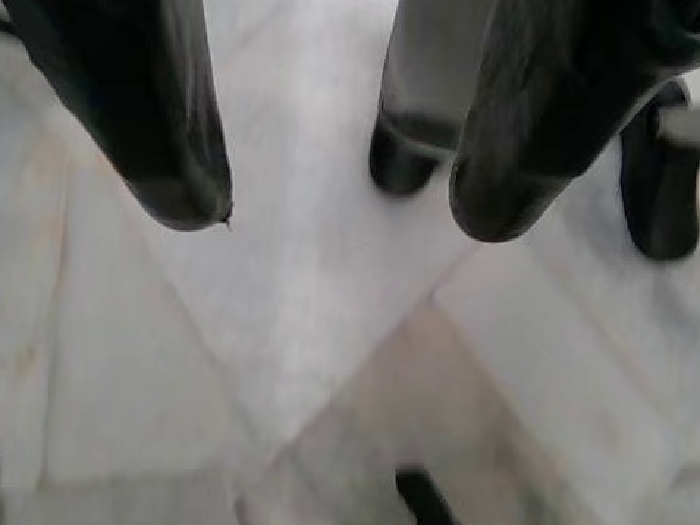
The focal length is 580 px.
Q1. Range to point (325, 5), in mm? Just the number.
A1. 616

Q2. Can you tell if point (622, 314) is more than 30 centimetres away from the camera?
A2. yes

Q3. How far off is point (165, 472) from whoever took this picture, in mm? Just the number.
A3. 586

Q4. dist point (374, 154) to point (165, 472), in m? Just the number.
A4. 0.38

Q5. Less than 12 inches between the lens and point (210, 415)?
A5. no

